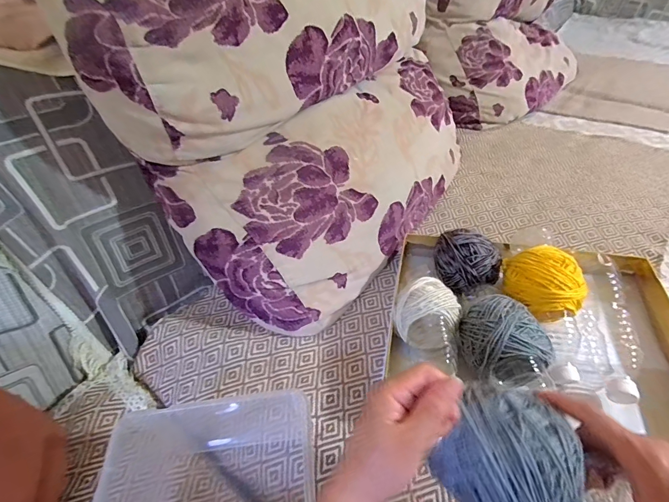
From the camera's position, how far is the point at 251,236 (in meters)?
0.481

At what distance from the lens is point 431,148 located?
2.201ft

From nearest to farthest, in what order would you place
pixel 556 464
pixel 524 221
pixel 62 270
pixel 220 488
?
pixel 556 464 < pixel 220 488 < pixel 62 270 < pixel 524 221

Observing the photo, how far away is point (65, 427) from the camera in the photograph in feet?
1.395

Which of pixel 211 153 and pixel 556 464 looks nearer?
pixel 556 464

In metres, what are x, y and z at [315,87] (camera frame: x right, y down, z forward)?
(-0.027, -0.225, 0.502)

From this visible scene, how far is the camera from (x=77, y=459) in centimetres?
40.5

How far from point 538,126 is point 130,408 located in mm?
1064

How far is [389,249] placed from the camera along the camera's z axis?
0.612 meters

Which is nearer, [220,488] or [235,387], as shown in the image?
[220,488]

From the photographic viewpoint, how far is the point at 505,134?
0.931 m

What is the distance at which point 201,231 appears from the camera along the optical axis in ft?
1.607

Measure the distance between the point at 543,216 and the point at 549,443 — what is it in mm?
529

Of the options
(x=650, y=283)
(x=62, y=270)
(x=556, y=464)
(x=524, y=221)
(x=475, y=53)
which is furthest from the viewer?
(x=475, y=53)

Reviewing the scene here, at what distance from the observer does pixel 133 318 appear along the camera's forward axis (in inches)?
21.65

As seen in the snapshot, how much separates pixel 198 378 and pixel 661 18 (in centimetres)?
215.8

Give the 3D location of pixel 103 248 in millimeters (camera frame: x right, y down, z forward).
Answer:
(-325, -4, 514)

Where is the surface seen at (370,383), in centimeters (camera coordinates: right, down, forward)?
(4.7, 17.3, 47.7)

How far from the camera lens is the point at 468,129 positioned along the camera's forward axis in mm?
962

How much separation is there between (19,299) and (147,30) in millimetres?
344

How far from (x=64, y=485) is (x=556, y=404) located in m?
0.488

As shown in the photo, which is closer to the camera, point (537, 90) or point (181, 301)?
point (181, 301)

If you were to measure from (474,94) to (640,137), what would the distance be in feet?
1.324
